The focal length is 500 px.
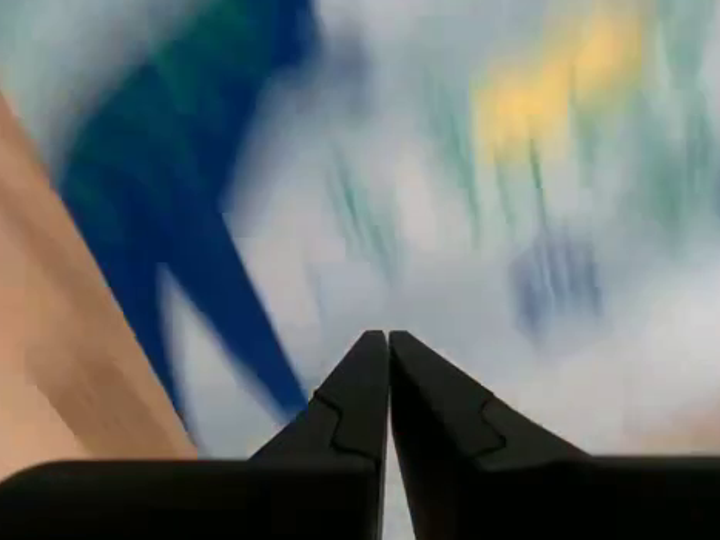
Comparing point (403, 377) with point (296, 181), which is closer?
point (403, 377)

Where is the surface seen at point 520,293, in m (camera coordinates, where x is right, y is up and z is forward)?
(0.058, -0.009, 0.182)

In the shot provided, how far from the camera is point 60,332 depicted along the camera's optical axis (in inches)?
6.88

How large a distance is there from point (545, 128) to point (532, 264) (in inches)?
1.88

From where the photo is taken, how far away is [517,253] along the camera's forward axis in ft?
0.592

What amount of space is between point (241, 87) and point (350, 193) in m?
0.052

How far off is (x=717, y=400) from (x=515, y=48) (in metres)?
0.149

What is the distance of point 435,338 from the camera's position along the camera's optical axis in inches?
7.14

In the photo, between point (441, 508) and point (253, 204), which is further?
point (253, 204)

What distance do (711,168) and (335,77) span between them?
0.450 ft

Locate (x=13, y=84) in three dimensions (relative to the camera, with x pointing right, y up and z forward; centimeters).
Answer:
(-11.7, 6.3, 16.4)

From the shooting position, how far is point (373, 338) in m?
0.098

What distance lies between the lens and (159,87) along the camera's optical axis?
0.167m

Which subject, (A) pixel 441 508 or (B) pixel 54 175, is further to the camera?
(B) pixel 54 175

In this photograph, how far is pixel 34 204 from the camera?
0.169 m

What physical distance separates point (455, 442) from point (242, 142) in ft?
0.449

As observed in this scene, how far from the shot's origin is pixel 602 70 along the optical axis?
174 mm

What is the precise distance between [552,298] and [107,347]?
0.531 ft

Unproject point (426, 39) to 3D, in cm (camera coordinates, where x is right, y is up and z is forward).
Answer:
(2.2, 7.8, 17.0)

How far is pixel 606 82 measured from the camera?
0.574 ft

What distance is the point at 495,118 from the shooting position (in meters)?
0.174
